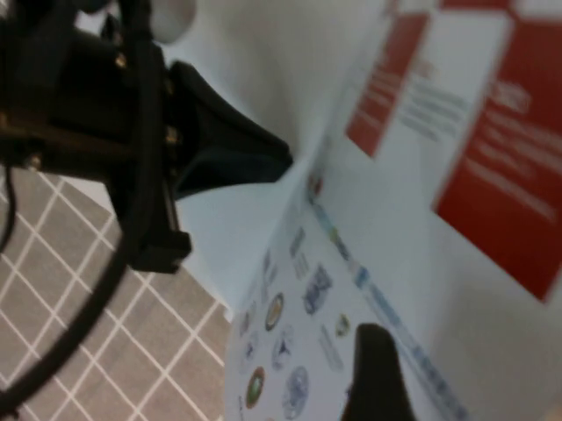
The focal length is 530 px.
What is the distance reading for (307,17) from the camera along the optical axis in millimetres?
282

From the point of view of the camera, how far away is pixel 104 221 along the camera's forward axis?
374 mm

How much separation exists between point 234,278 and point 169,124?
0.408 feet

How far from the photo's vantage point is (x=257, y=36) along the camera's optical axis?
11.79 inches

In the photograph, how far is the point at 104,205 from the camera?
14.42 inches

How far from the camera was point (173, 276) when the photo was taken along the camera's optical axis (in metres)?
0.356

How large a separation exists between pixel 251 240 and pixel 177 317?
87 mm

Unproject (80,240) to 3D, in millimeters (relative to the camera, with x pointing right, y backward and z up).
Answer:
(-143, -385, -13)

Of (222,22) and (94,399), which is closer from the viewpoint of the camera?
(222,22)

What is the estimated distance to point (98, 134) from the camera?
0.209 metres

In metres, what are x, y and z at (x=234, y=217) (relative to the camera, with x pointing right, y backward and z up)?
(-0.027, -0.322, 0.003)

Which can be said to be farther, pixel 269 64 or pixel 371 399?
pixel 269 64

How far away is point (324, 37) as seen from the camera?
0.276 meters

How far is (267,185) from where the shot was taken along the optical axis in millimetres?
306

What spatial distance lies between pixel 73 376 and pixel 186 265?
0.466ft

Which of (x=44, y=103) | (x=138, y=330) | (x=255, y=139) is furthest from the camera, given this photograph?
(x=138, y=330)

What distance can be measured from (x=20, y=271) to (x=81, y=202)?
86mm
